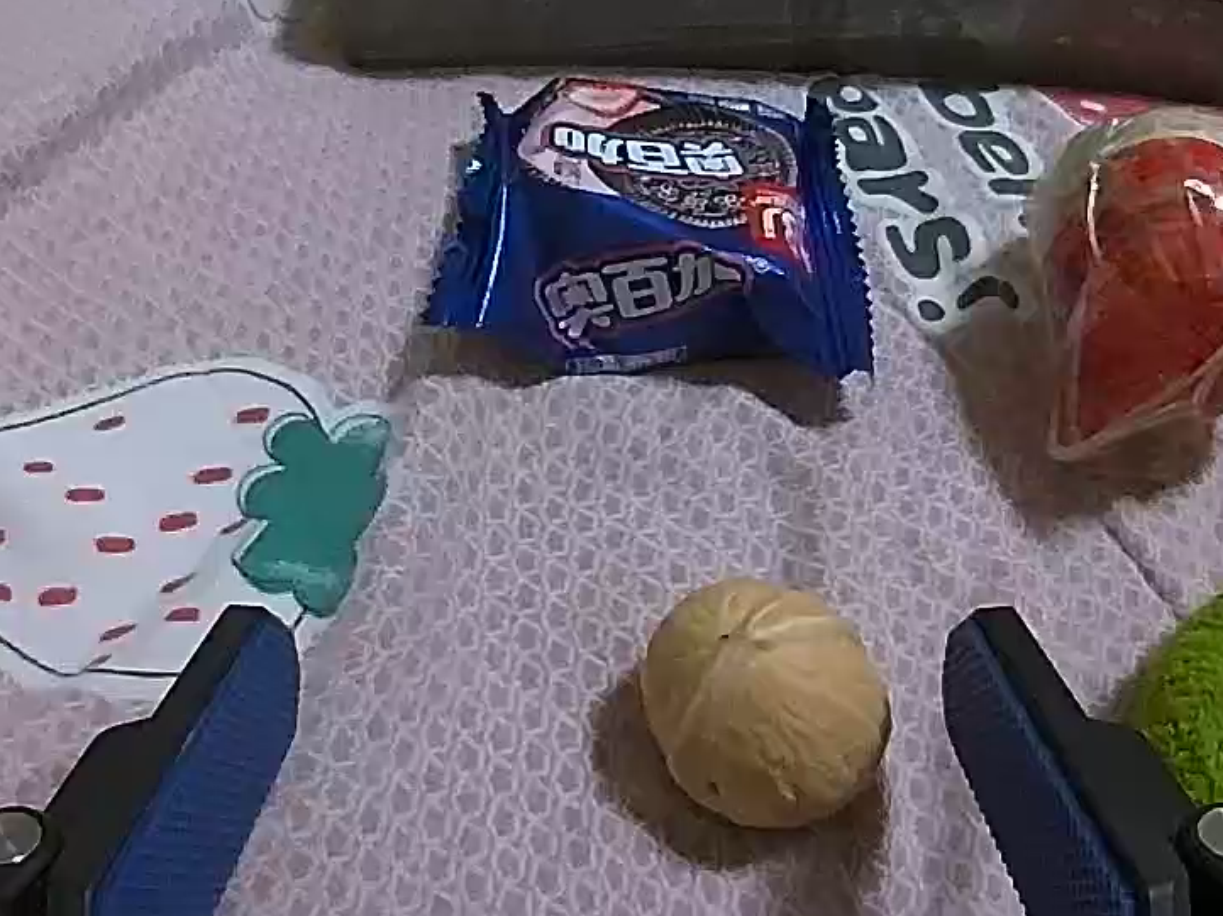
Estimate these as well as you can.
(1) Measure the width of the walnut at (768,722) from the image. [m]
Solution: 0.028 m
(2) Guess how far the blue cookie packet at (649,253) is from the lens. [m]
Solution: 0.164 m
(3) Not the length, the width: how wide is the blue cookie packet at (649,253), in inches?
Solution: 2.9 in
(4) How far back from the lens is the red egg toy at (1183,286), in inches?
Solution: 5.7 in
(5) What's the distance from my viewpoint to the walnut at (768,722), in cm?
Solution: 11.6 cm
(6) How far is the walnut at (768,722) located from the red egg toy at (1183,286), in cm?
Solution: 9.1 cm
